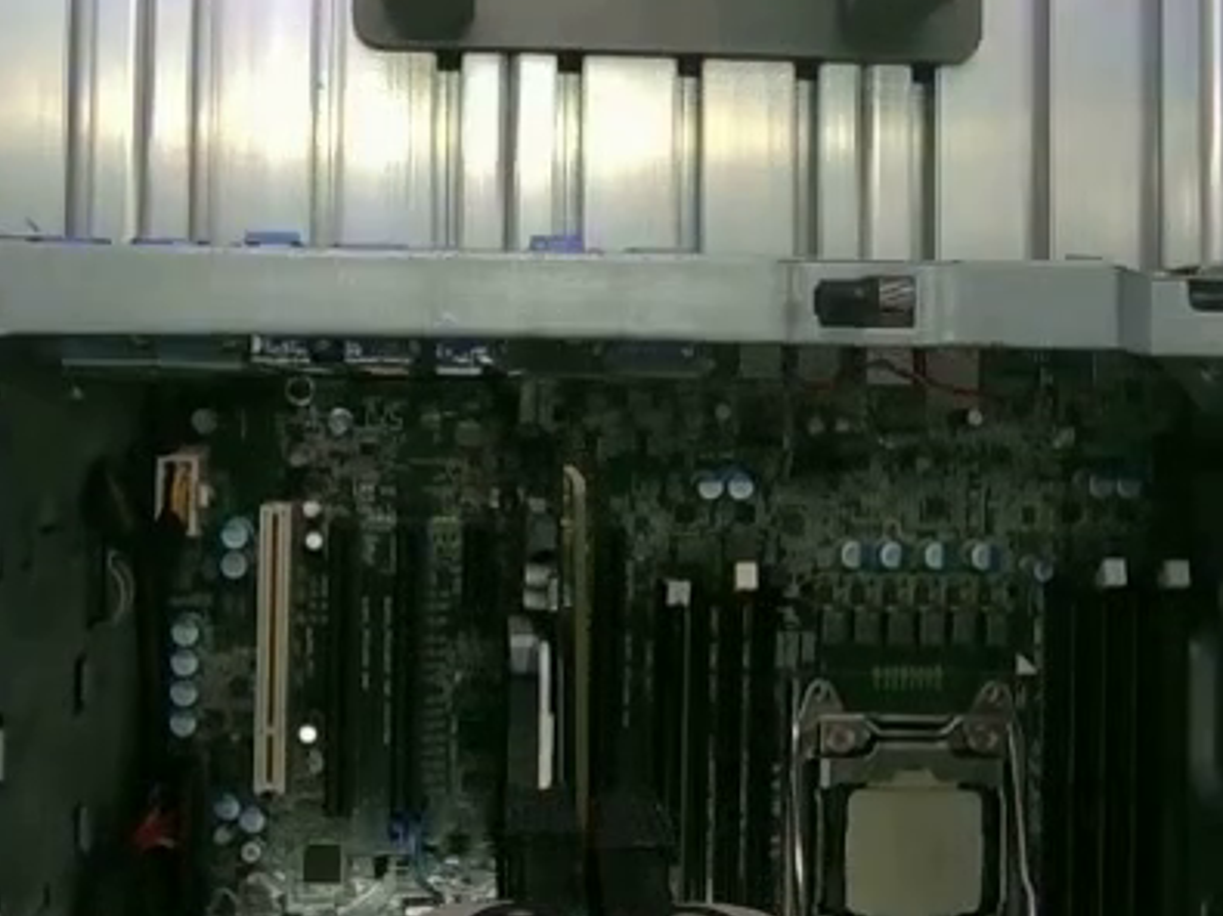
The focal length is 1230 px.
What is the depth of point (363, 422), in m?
0.381
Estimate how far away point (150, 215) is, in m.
0.397
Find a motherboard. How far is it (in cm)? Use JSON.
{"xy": [726, 583], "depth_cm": 37.9}
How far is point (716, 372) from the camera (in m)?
0.379
